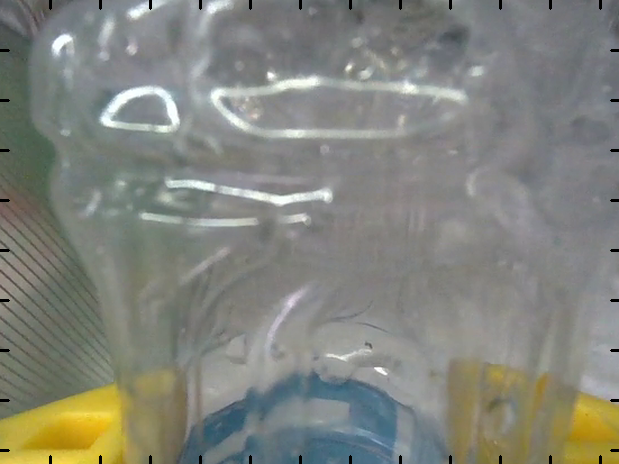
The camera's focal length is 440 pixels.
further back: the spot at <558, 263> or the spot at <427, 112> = the spot at <427, 112>
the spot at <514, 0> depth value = 294 millimetres
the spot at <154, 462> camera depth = 75 millimetres
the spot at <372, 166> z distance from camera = 302 millimetres
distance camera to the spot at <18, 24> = 352 millimetres
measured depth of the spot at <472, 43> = 300 millimetres
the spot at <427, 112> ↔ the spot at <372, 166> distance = 53 millimetres
